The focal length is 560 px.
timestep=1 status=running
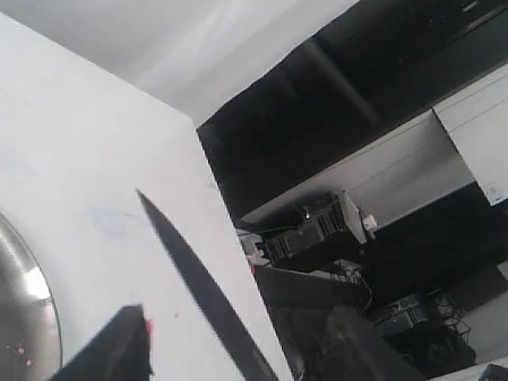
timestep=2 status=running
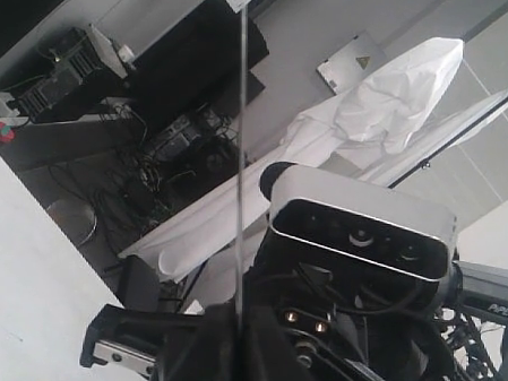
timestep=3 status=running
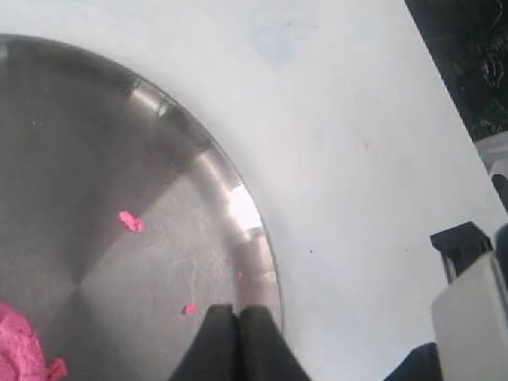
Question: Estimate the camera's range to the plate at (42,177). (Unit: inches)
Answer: 10.7 inches

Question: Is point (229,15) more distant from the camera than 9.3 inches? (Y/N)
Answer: Y

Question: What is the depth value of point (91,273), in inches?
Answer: 10.8 inches

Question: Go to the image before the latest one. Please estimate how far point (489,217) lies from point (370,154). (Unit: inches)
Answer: 59.9 inches

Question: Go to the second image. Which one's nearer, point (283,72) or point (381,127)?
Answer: point (381,127)

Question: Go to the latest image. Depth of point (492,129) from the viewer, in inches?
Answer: 109.8 inches

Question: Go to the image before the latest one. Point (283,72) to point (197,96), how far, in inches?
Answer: 23.0 inches

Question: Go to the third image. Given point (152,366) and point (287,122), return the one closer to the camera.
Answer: point (152,366)

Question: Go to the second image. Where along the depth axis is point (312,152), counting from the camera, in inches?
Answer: 88.9 inches

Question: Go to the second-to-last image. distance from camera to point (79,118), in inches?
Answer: 103.6 inches

